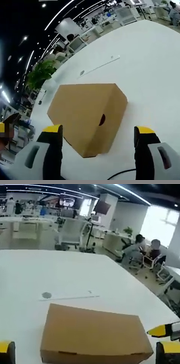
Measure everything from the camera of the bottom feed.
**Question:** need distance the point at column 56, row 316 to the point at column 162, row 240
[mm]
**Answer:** About 5579 mm

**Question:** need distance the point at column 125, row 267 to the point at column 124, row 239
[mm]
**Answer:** About 995 mm

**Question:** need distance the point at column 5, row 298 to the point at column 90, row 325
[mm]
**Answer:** About 357 mm

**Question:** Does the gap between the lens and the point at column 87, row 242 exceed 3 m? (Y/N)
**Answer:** Y

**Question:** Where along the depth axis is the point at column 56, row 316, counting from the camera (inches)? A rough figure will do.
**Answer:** About 13 in

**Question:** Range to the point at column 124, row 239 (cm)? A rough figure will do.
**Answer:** About 396 cm

